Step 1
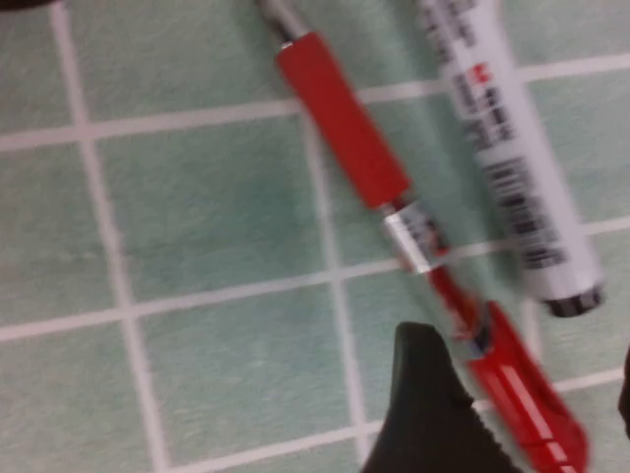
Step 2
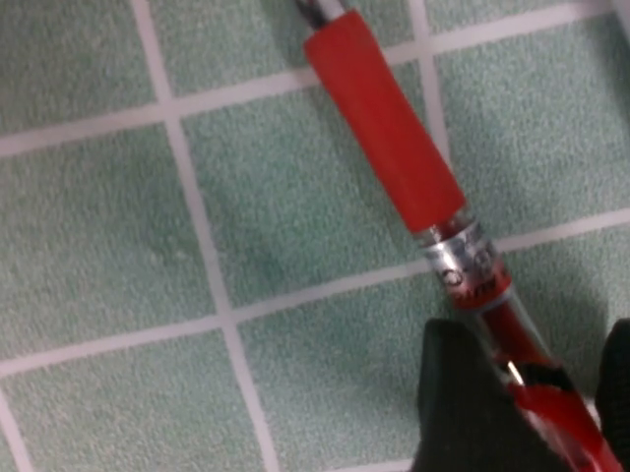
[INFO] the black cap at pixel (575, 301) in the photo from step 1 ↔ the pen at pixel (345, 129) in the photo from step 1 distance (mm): 61
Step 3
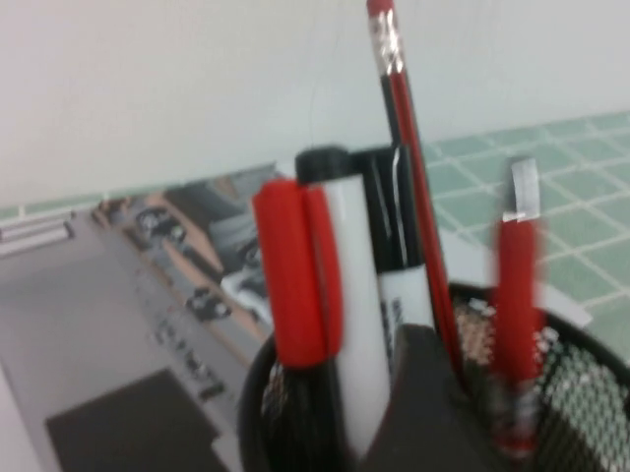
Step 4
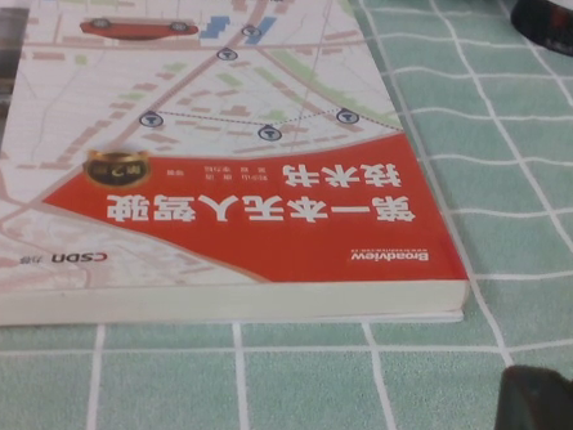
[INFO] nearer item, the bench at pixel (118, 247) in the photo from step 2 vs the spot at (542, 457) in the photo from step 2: spot at (542, 457) in the photo from step 2
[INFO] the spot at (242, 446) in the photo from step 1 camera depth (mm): 132
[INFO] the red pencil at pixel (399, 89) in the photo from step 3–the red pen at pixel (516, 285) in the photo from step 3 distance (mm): 55
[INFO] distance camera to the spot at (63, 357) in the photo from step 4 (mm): 265
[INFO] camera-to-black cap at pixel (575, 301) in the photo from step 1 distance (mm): 128
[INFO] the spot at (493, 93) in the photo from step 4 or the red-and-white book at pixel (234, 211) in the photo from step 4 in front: red-and-white book at pixel (234, 211) in the photo from step 4
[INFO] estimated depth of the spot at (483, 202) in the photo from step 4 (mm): 354
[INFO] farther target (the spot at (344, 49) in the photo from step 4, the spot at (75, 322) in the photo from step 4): spot at (344, 49) in the photo from step 4
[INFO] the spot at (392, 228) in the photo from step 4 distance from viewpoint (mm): 309
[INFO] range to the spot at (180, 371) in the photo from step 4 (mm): 265
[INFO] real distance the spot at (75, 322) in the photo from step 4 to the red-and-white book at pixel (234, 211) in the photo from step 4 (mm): 75
